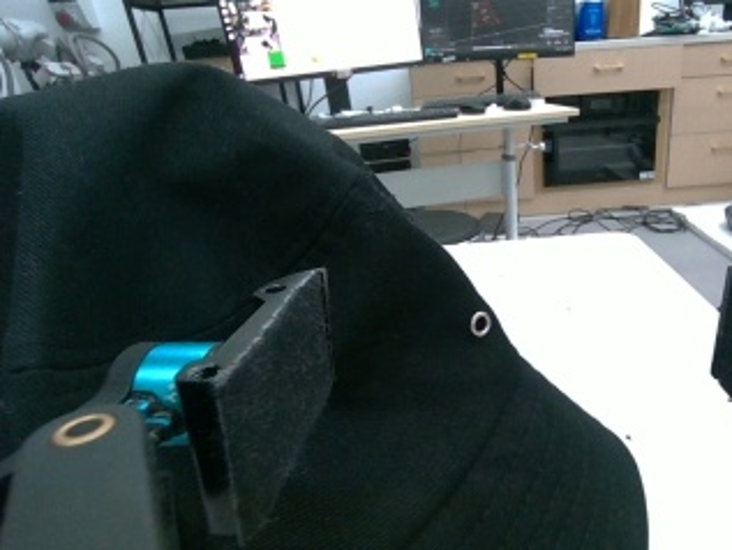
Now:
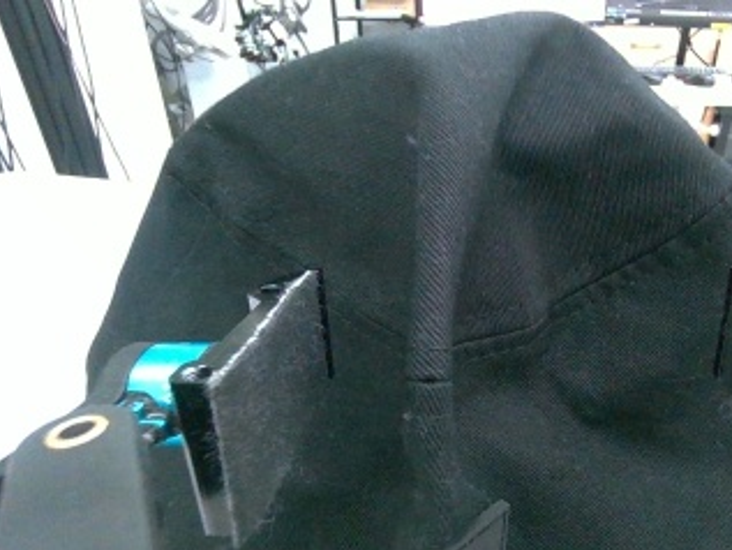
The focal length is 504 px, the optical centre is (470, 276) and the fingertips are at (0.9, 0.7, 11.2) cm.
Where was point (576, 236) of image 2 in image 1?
[252, 244]
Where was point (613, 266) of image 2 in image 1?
[290, 263]
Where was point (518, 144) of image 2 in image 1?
[173, 174]
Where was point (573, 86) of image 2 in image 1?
[215, 122]
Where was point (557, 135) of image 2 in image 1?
[205, 163]
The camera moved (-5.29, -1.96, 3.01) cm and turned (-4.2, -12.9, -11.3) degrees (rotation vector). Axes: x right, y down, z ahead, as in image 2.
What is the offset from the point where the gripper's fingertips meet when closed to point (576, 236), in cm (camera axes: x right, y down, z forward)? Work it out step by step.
Match in image 1: (252, 244)
Lens distortion: small
Without the rotation = (252, 244) rotated by (4.2, 12.9, 11.3) degrees = (388, 181)
Disparity in x = 388 − 576 = -188 px
Pixels from centre = 388 − 470 = -82 px
Depth = (focal length × move right − pixels from centre × move ahead) / disparity = (504 × (-5.29) − (-82) × 3.01) / (-188) = (-2666.16 − (-246.82)) / (-188) = -2419.34 / (-188) = 12.9 cm
Right of the camera = (x − centre x) × depth / focal length = (576 − 470) × 12.9 / 504 = 2.7 cm
Down from the camera = (y − centre y) × depth / focal length = (236 − 276) × 12.9 / 504 = -1.0 cm
From the fingertips = (right, down, depth) − fingertips = (2.7, -1.0, 12.9) − (0.9, 0.7, 11.2) = (1.8, -1.7, 1.7) cm
Between the fingers? no
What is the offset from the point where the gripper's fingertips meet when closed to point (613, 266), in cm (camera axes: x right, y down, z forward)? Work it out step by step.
Match in image 1: (290, 263)
Lens distortion: small
Without the rotation = (290, 263) rotated by (4.2, 12.9, 11.3) degrees = (418, 205)
Disparity in x = 418 − 613 = -195 px
Pixels from centre = 418 − 470 = -52 px
Depth = (focal length × move right − pixels from centre × move ahead) / disparity = (504 × (-5.29) − (-52) × 3.01) / (-195) = (-2666.16 − (-156.52)) / (-195) = -2509.64 / (-195) = 12.9 cm
Right of the camera = (x − centre x) × depth / focal length = (613 − 470) × 12.9 / 504 = 3.7 cm
Down from the camera = (y − centre y) × depth / focal length = (266 − 276) × 12.9 / 504 = -0.3 cm
From the fingertips = (right, down, depth) − fingertips = (3.7, -0.3, 12.9) − (0.9, 0.7, 11.2) = (2.8, -1.0, 1.7) cm
Between the fingers? no
